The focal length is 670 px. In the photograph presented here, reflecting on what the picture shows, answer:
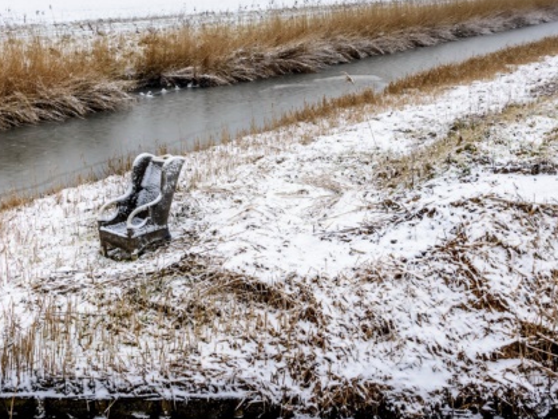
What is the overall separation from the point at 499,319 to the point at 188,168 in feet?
14.6

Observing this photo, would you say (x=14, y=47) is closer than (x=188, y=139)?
No

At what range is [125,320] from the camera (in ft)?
15.3

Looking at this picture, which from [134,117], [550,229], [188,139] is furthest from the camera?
[134,117]

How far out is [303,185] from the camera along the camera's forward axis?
713 cm

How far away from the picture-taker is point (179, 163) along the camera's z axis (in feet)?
18.1

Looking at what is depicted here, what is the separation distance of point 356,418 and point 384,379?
314 mm

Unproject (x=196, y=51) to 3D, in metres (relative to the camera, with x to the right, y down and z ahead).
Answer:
(-2.03, -3.86, 16.19)

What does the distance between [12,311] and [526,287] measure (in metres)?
3.64

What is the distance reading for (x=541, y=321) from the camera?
15.3ft

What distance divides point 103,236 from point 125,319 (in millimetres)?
1046

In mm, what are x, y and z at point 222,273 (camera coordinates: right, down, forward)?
(-427, 484, 5075)

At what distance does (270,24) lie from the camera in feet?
62.8

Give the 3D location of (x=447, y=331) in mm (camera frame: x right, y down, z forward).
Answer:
(1151, 831, 4654)

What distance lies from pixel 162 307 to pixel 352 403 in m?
1.49

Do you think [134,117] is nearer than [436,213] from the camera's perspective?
No

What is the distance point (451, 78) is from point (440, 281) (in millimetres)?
10464

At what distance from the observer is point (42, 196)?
292 inches

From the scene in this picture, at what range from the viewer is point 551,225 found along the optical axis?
5.44m

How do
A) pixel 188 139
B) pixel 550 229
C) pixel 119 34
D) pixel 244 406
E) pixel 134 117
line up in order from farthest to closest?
pixel 119 34 > pixel 134 117 > pixel 188 139 > pixel 550 229 > pixel 244 406

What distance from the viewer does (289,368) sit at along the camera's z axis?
4382 mm

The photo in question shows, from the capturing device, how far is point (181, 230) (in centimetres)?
600
